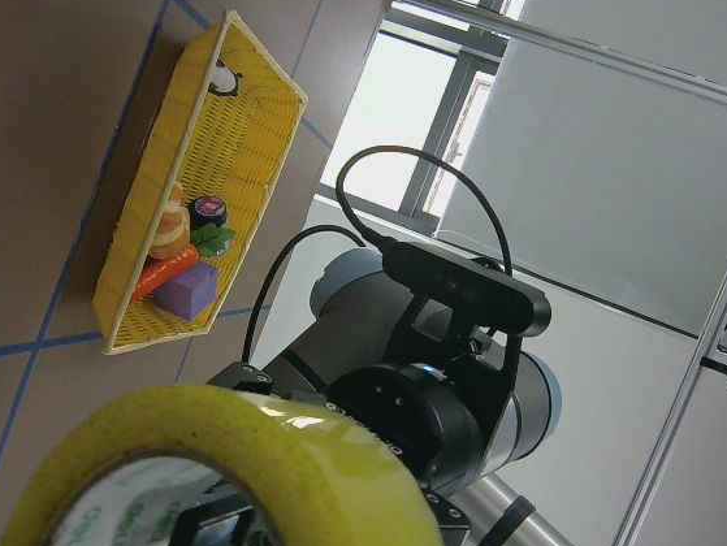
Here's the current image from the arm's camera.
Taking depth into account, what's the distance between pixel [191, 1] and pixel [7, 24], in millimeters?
248 mm
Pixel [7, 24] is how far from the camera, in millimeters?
448 mm
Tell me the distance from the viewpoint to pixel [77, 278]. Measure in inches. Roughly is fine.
26 in
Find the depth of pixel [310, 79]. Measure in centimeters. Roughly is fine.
109 cm
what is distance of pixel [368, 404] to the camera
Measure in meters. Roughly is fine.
0.30 m
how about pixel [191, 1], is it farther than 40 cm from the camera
yes
